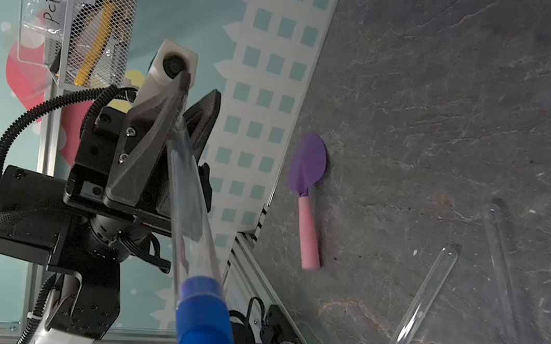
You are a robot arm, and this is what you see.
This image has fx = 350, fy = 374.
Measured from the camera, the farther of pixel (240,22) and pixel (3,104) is pixel (240,22).
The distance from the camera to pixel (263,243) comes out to 68 cm.
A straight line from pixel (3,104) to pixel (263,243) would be 52 cm long.
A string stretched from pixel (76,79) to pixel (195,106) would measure 31 cm.
